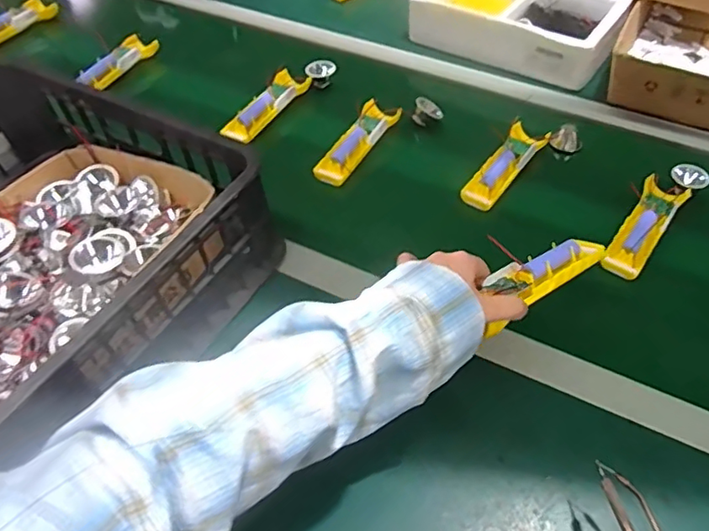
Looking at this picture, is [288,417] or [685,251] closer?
[288,417]

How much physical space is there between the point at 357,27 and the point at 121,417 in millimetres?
1033

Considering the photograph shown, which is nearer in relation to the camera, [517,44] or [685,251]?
[685,251]

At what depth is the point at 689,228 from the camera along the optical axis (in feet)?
2.06

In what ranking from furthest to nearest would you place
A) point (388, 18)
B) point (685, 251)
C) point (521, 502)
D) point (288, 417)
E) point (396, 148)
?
point (388, 18) > point (396, 148) > point (685, 251) > point (521, 502) > point (288, 417)

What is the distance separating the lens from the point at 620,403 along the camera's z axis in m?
0.49

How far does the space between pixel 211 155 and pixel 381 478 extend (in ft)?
1.21

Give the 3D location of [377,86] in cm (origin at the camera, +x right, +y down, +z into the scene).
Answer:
(4.1, -29.4, 91.0)

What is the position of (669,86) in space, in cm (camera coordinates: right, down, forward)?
(44.5, -25.2, 74.0)

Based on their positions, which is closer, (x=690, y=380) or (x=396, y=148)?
(x=690, y=380)

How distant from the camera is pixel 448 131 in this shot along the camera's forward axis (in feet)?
2.72

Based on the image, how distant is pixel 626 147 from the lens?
72.5cm

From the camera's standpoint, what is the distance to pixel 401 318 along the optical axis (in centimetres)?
38.7

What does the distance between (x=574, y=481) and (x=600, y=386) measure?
92 mm

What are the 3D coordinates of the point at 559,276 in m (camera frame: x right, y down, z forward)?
(0.187, 0.010, 0.487)

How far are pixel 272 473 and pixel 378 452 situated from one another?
0.17m

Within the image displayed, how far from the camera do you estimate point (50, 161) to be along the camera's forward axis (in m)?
0.65

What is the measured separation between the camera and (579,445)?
1.568 ft

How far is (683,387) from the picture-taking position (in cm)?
53.4

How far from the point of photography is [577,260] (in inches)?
19.61

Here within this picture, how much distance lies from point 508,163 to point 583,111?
0.619 ft

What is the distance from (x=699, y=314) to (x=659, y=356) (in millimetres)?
67

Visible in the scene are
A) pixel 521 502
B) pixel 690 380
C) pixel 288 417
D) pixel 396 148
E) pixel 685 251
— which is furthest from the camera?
pixel 396 148
